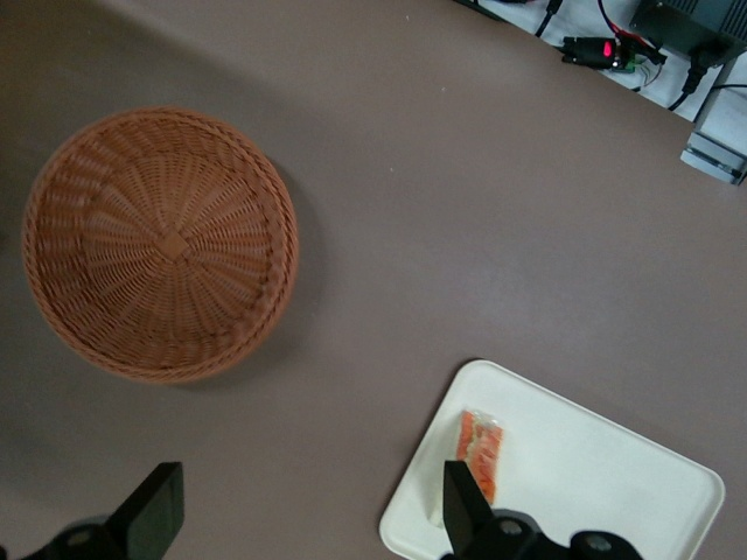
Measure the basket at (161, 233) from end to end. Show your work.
True size ≈ 28.7 cm
Endpoints: (160, 107), (160, 382)
Size in the image = 382 - 107 = 275 px
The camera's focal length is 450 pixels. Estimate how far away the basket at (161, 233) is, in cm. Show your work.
Distance from the camera = focal length · true size / size in the image = 450 · 28.7 / 275 = 47.0 cm
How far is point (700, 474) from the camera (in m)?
0.556
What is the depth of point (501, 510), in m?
0.552
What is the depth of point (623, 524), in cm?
55.6
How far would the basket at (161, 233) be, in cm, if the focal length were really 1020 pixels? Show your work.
Distance from the camera = focal length · true size / size in the image = 1020 · 28.7 / 275 = 106.5 cm
